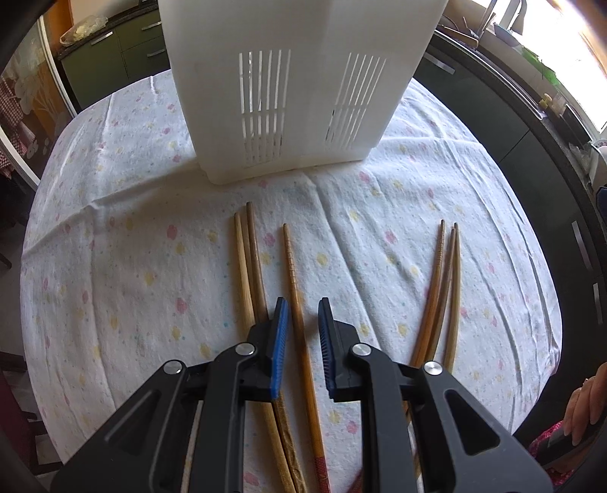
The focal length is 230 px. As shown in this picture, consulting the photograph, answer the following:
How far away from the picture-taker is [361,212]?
0.162 metres

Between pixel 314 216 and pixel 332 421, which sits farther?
pixel 314 216

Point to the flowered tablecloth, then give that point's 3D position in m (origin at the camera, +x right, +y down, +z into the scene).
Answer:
(113,266), at (-0.130, 0.012, 0.123)

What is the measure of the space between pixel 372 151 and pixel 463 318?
15.7cm

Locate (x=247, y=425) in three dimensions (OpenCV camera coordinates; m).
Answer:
(-0.030, 0.099, 0.101)

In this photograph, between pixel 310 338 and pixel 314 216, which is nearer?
pixel 310 338

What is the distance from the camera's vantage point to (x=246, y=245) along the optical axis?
14.1cm

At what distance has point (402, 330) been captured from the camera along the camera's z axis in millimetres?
133

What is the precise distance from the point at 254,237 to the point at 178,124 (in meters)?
0.149

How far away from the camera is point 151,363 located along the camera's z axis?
0.347 ft

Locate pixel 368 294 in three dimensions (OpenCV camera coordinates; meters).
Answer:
(0.041, 0.028, 0.138)

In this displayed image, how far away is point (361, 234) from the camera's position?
15.5cm

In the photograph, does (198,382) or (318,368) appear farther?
(318,368)

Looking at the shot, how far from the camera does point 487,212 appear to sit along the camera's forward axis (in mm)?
185

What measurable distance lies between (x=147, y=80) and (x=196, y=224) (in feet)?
0.947

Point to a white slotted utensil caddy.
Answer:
[296, 87]

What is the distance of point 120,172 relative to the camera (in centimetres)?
15.2

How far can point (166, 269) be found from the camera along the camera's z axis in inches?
5.09

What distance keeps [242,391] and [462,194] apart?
240 mm

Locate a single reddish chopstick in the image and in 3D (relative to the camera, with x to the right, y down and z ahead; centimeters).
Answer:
(292, 266), at (-0.5, 1.0, 13.8)
